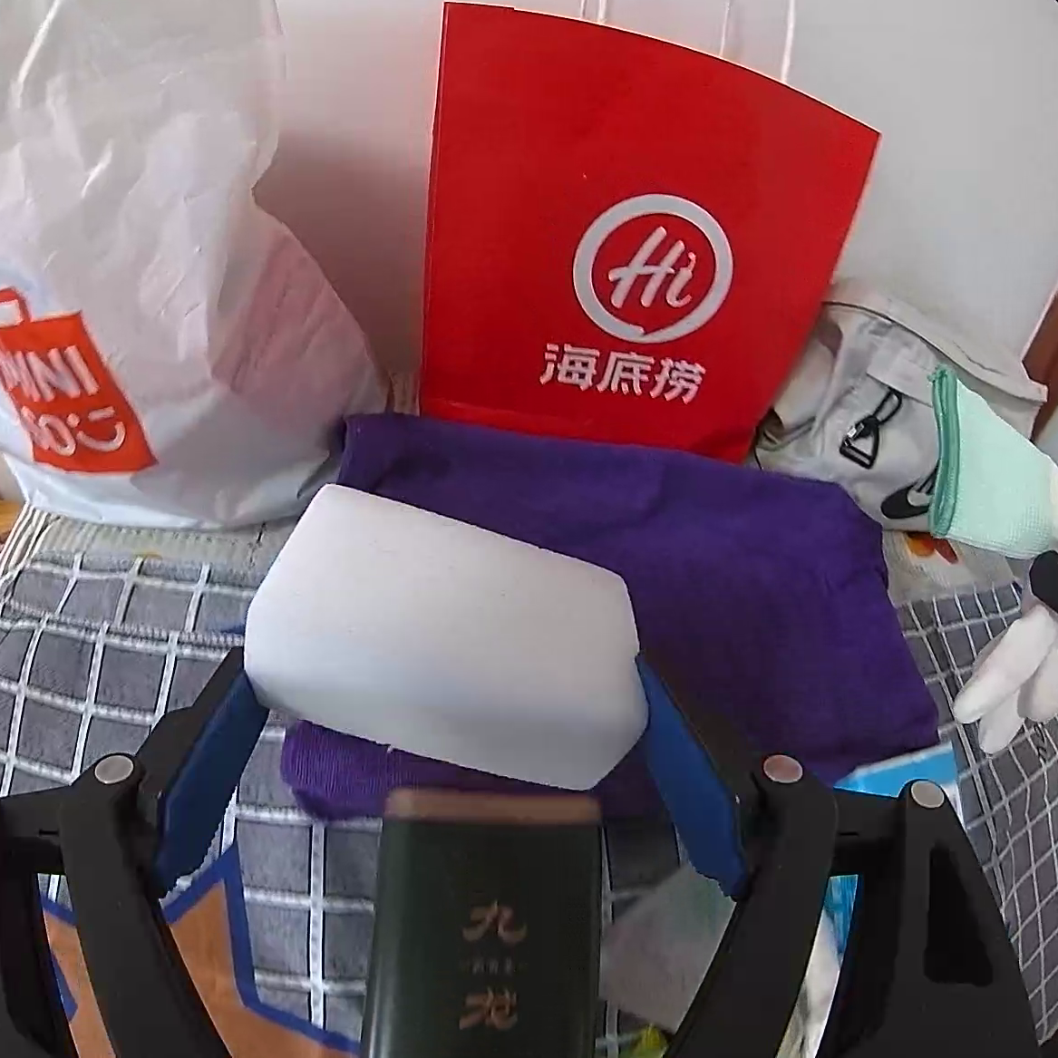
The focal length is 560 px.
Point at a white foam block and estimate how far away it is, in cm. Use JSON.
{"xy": [402, 626], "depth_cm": 10.2}
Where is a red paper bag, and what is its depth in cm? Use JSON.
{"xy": [645, 208], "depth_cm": 22.3}
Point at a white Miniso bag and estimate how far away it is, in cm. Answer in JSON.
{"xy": [156, 355], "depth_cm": 18.4}
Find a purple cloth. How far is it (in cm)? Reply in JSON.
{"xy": [755, 577], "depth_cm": 32.1}
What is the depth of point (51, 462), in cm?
23.3
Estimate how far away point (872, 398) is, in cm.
30.7
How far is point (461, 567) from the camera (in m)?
0.114
